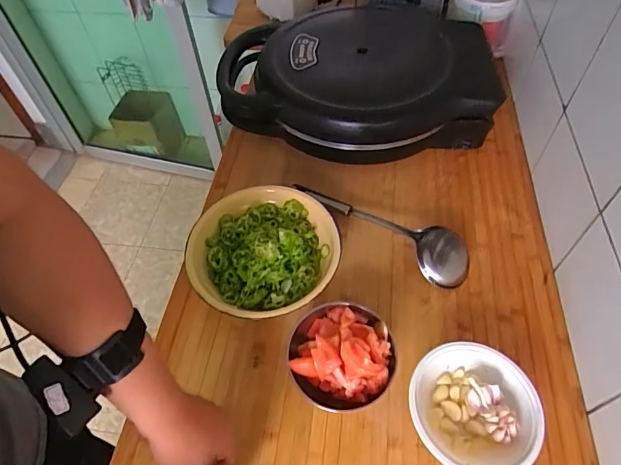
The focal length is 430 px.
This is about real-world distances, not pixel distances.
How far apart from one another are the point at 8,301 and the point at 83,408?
11.2 centimetres

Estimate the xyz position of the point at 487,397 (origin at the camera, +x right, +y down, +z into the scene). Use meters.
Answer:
(0.203, 0.188, 0.506)

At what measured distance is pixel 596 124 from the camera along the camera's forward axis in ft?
2.32

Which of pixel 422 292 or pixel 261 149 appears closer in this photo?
pixel 422 292

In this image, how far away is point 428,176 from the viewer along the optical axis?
2.546 ft

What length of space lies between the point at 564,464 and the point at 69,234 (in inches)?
22.83

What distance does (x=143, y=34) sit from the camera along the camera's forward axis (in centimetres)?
144.7

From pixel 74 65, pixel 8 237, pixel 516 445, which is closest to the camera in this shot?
pixel 8 237

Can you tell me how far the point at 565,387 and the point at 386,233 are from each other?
30.9cm

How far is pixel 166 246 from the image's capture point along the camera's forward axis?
5.280 feet

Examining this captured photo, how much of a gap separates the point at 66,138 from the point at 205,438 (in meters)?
1.69

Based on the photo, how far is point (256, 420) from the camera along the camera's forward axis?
0.55 metres

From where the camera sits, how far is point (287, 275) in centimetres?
63.0

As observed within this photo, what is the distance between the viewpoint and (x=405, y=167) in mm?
798

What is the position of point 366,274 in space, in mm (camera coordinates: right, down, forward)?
(87, 64, 670)

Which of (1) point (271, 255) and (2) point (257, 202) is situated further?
(2) point (257, 202)

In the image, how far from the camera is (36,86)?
1.58 m

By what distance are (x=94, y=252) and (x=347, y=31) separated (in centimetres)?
60.4

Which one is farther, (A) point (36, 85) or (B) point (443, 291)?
(A) point (36, 85)

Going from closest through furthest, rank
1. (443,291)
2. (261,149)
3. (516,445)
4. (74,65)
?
(516,445), (443,291), (261,149), (74,65)

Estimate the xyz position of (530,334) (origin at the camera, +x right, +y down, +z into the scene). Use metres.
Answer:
(0.304, 0.140, 0.604)

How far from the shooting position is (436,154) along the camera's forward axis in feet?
2.64

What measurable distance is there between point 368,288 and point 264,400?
0.22 m
